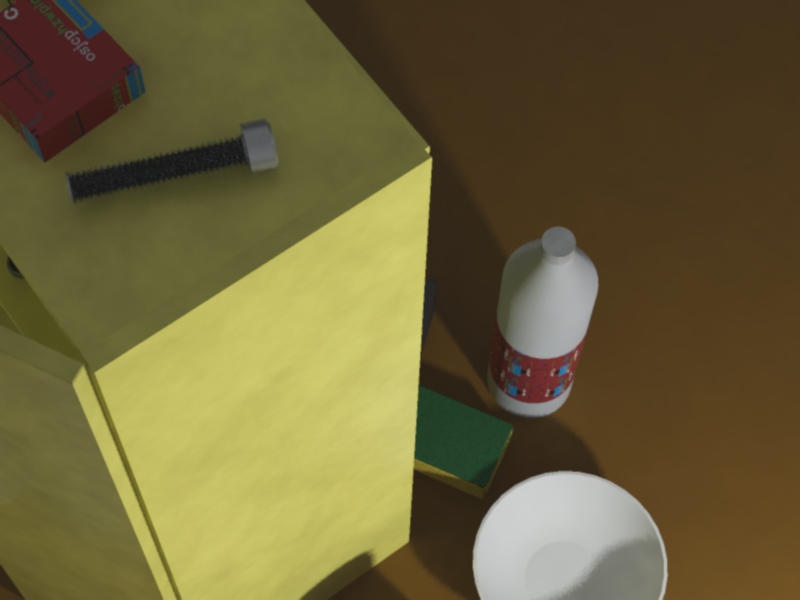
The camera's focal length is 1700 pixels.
**Question:** Checking: how far is the bottle @ (541, 324) from my camera right now? A rough figure will do.
**Answer:** 5 ft

**Question:** Pick the nearer of the bolt @ (187, 162) and the spot at pixel (279, 573).
**Answer:** the bolt @ (187, 162)

**Question:** Need the closer of the sponge @ (458, 442) and the spot at pixel (401, 291) to the camera.
**Answer:** the spot at pixel (401, 291)

**Question:** whether the spot at pixel (653, 303) is farther from the viewer than the spot at pixel (11, 474)
**Answer:** yep

**Question:** Work out how far the spot at pixel (586, 272) is from the camera's viewpoint. A rough figure will do.
**Answer:** 5 ft

**Question:** how far away is the spot at pixel (427, 433) from the camera in this shot
A rough figure will do.
**Answer:** 6 ft

**Question:** Straight-line distance, the sponge @ (458, 442) to the spot at pixel (653, 303)? A rough figure will do.
**Answer:** 1 ft

**Question:** Find the distance between the spot at pixel (453, 465) and the camera. A rough figure will do.
**Answer:** 6 ft

